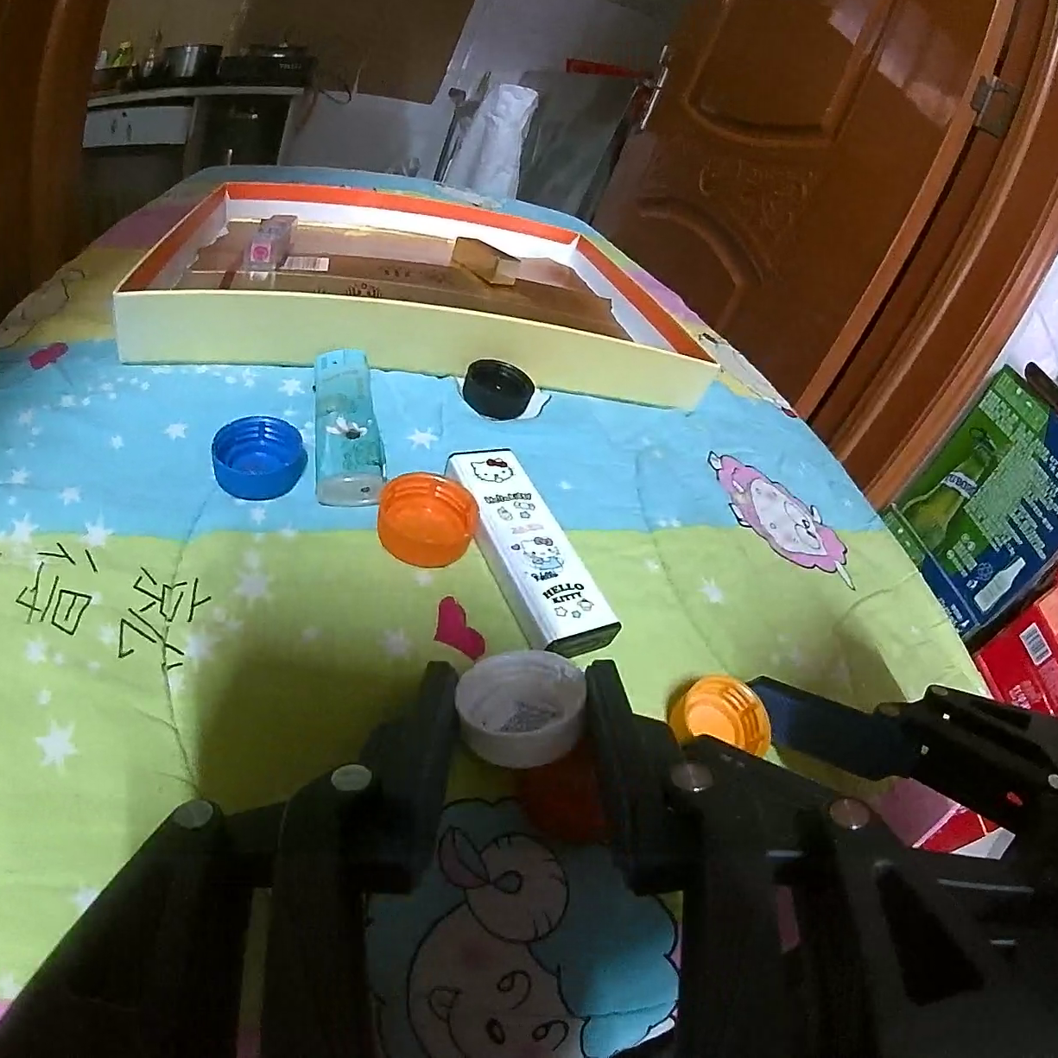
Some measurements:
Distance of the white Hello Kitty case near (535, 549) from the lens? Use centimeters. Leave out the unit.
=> 15.7
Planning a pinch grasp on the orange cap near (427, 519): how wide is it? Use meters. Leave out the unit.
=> 0.030
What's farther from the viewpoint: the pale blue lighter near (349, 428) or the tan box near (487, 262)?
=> tan box
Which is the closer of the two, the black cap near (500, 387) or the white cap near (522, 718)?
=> white cap
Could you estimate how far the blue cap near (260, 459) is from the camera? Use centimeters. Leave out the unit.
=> 15.6
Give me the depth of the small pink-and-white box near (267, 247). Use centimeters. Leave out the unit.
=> 23.5
